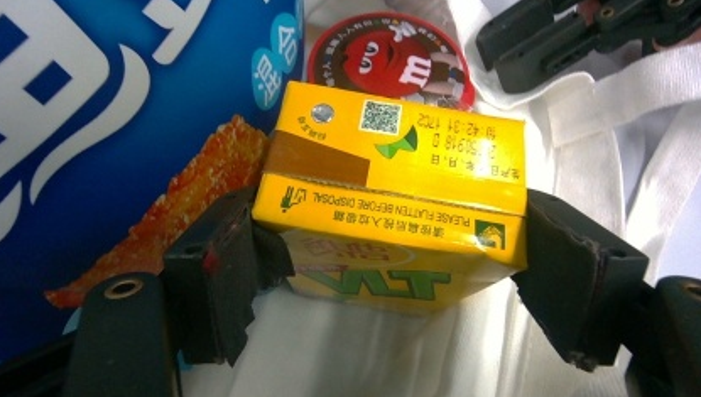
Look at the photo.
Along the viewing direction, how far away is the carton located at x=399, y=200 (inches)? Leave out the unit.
3.2
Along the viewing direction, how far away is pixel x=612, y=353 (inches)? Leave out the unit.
2.8
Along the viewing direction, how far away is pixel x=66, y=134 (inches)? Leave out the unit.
2.4
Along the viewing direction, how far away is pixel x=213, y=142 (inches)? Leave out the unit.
3.7
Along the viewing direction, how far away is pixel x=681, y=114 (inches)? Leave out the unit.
8.1
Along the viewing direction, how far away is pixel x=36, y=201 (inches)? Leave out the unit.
2.5
